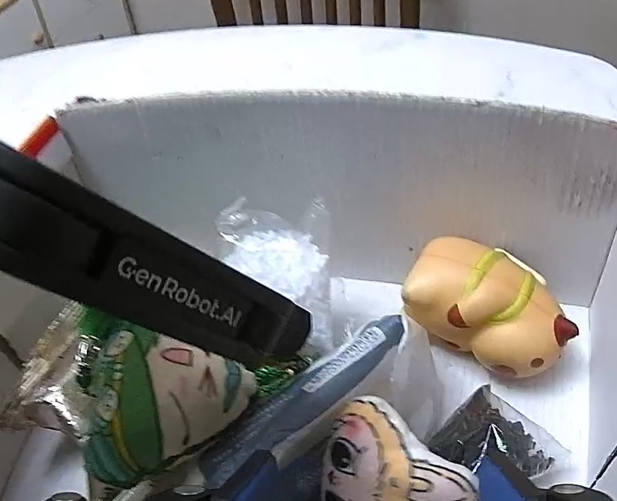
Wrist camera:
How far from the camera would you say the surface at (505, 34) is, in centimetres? 112.5cm
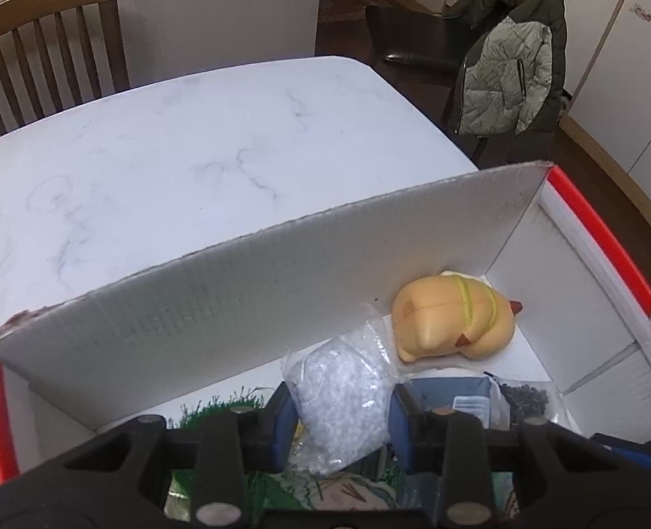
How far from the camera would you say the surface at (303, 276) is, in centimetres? 18.7cm
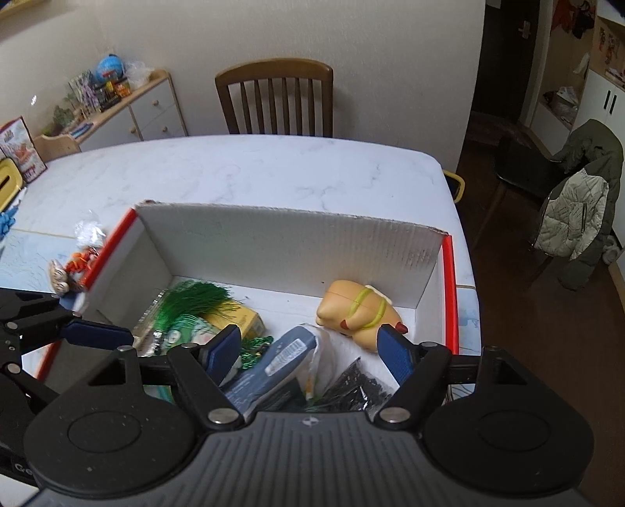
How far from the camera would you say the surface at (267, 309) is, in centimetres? 28.6cm
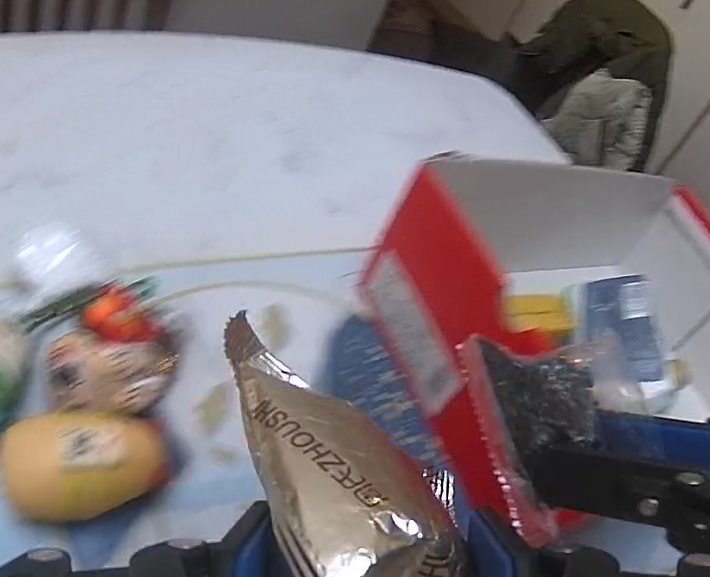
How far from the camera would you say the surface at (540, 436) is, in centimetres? 18.0cm
